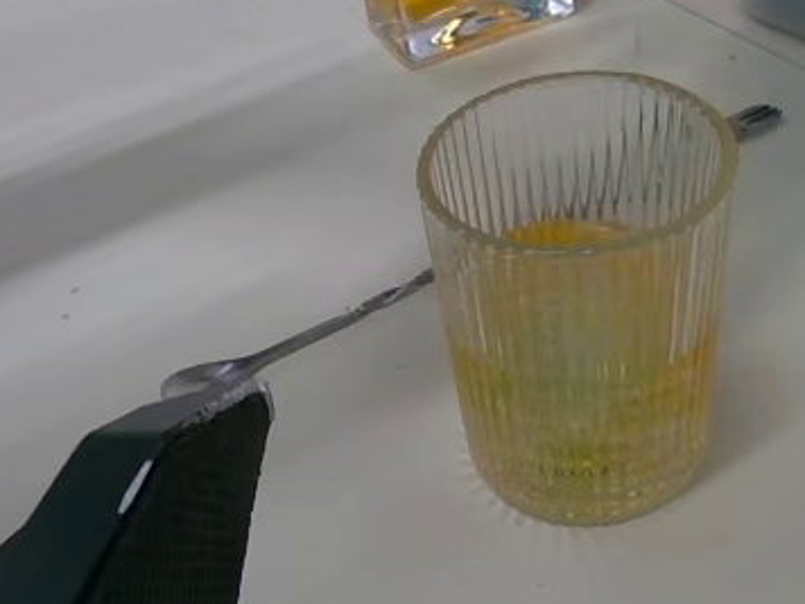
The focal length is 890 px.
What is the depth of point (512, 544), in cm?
22.9
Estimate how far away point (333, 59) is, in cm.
41.6
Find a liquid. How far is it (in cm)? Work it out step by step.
Position in the image: (584, 406)
Endpoints: (459, 398), (714, 376)
Size in pixels = √((714 - 459)² + (398 - 376)²) = 256 px
True size ≈ 6.2 cm
Depth = focal length × true size / size in pixels = 890 × 6.2 / 256 = 21.6 cm
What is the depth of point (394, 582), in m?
0.224
